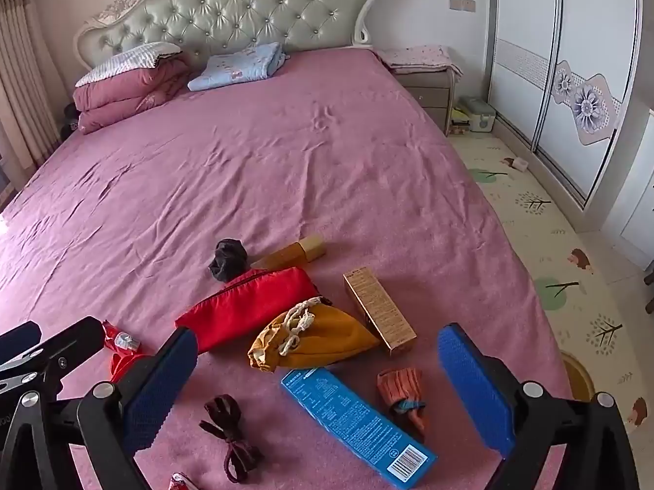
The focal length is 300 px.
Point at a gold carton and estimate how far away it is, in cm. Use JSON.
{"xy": [386, 321], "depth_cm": 34.3}
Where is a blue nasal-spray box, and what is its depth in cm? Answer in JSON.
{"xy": [402, 460], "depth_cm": 21.8}
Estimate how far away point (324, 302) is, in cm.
40.1
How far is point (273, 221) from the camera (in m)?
0.545
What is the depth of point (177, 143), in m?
0.871
